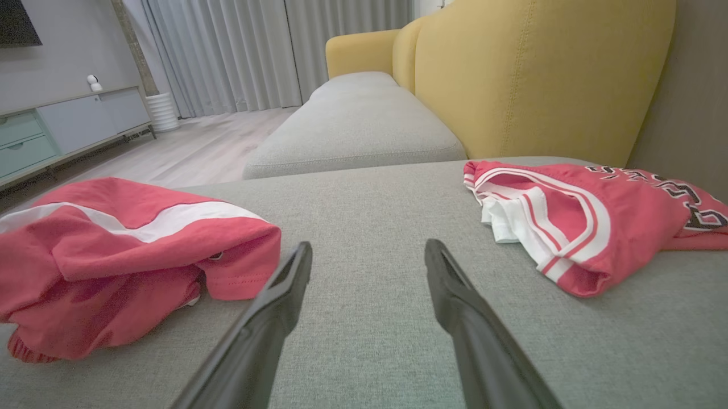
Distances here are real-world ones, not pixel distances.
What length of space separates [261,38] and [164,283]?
3.920m

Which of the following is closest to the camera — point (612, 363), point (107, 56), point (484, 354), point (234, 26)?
point (484, 354)

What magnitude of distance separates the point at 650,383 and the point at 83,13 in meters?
3.923

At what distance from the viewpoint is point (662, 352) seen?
0.164 meters

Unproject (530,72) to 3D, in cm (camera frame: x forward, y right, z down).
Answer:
(49.7, 30.1, -28.1)

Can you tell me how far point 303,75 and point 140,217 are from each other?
3778 mm

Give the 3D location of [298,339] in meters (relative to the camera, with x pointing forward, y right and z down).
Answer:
(0.190, -0.045, 0.077)

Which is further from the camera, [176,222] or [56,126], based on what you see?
[56,126]

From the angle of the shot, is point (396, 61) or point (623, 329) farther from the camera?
point (396, 61)

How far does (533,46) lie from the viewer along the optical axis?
47.7 centimetres

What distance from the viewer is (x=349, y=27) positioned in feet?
10.559

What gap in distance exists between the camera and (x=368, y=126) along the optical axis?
74.3 centimetres

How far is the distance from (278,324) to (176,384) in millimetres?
153

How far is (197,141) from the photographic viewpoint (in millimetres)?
2467

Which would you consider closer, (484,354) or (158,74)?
(484,354)

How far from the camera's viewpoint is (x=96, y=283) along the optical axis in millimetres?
173

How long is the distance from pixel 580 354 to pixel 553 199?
0.143m

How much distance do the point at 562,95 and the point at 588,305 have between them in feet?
1.582

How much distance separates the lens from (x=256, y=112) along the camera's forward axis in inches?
141.00

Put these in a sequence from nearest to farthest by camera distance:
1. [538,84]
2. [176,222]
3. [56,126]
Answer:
[176,222] → [538,84] → [56,126]

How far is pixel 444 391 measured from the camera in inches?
6.23

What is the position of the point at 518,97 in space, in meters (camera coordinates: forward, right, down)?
(0.527, 0.293, -0.247)

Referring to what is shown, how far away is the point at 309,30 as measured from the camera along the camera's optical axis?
321.4cm
